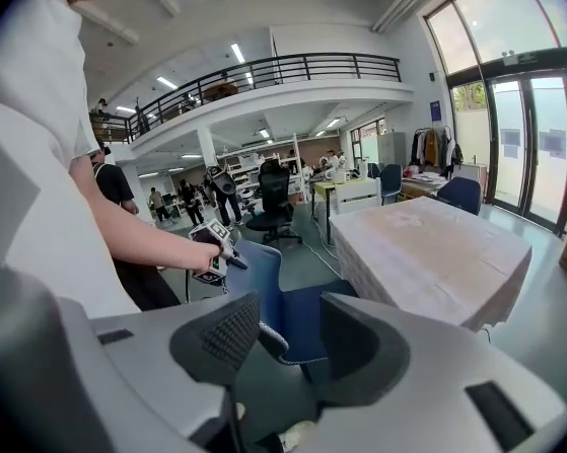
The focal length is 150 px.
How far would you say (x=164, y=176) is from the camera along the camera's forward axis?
5.01 meters

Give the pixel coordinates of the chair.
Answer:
(308,317)

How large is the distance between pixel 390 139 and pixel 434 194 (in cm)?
257.4

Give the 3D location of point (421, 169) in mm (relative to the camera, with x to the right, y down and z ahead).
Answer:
(3095, -1262, 2592)

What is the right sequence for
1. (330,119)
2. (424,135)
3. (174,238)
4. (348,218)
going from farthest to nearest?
(330,119), (424,135), (348,218), (174,238)

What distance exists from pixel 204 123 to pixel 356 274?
4049 mm

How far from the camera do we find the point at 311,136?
5.12 metres

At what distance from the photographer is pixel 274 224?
175.8cm

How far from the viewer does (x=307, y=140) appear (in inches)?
206.19

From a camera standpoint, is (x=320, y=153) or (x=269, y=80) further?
(x=320, y=153)

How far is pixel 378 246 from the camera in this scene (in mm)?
474

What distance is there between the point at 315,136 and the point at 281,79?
2654 millimetres

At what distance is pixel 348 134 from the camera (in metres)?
4.87

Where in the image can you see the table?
(436, 246)

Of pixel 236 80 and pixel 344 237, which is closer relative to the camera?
pixel 344 237

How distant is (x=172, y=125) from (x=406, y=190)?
547.7 centimetres

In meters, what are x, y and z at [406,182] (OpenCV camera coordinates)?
(2.586, -0.909, 2.628)

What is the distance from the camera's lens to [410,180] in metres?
2.60

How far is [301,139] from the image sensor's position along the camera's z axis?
5229mm
